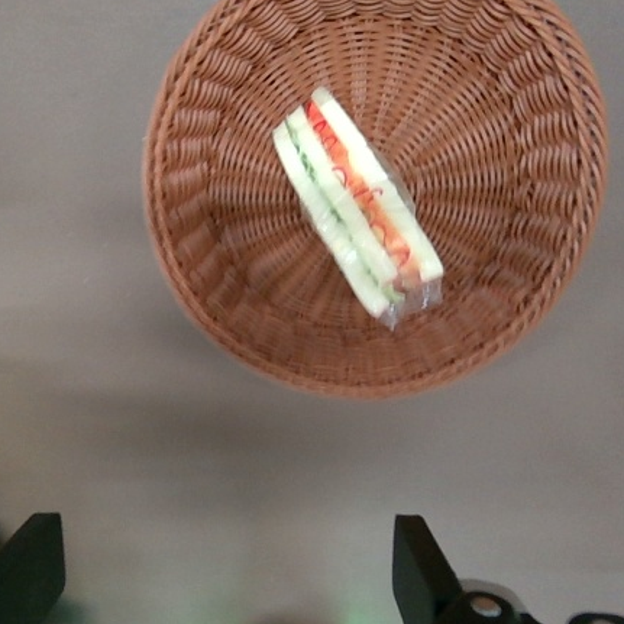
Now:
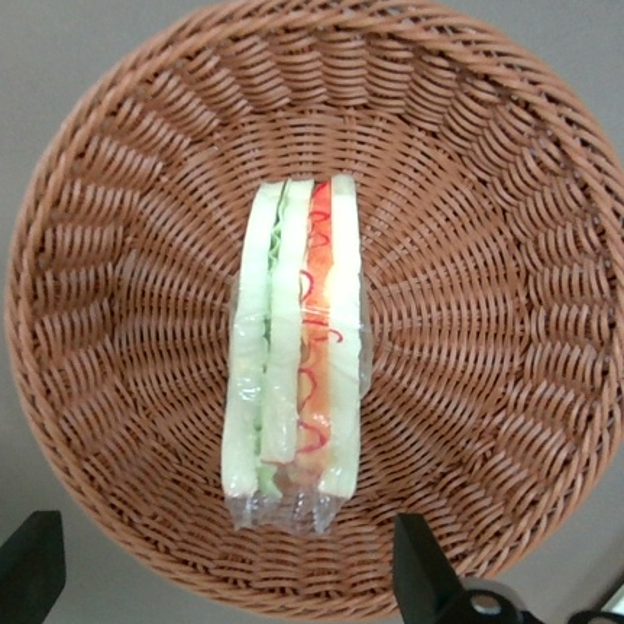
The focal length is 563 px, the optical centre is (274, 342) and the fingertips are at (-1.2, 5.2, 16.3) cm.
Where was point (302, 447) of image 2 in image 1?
[398, 264]
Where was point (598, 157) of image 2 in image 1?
out of view
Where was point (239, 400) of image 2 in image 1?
[349, 264]
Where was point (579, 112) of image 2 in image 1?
out of view
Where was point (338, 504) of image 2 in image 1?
[438, 282]
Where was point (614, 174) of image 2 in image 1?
out of view
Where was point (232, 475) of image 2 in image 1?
[371, 304]
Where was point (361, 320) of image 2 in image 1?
[386, 172]
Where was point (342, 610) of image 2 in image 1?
[495, 348]
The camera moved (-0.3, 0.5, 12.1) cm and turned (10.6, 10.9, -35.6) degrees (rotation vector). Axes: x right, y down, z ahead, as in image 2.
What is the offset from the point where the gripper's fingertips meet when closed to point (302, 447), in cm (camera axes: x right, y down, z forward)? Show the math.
Same point in image 1: (398, 264)
Lens distortion: small
Corrected for the turn = (398, 264) rotated by (-10.6, -10.9, 35.6) degrees = (286, 416)
Disparity in y = 416 - 447 = -31 px
Pixels from centre = 416 - 342 = 74 px
Depth = (focal length · move down - pixels from centre · move ahead) / disparity = (563 · 0.5 - 74 · 12.1) / (-31) = (281.5 - 895.4) / (-31) = -613.9 / (-31) = 19.8 cm
Right of the camera = (x - centre x) · depth / focal length = (302 - 274) · 19.8 / 563 = 1.0 cm
Down from the camera = (y - centre y) · depth / focal length = (447 - 342) · 19.8 / 563 = 3.7 cm
From the fingertips = (right, down, depth) - fingertips = (1.0, 3.7, 19.8) - (-1.2, 5.2, 16.3) = (2.2, -1.5, 3.5) cm
Between the fingers? no
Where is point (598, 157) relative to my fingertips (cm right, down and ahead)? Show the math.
Same point in image 1: out of view, so can't triangulate
Depth ≈ 22.6 cm
Right of the camera = (x - centre x) · depth / focal length = (598 - 274) · 22.6 / 563 = 13.0 cm
Down from the camera = (y - centre y) · depth / focal length = (157 - 342) · 22.6 / 563 = -7.4 cm
From the fingertips = (right, down, depth) - fingertips = (13.0, -7.4, 22.6) - (-1.2, 5.2, 16.3) = (14.2, -12.6, 6.3) cm
Between the fingers? no
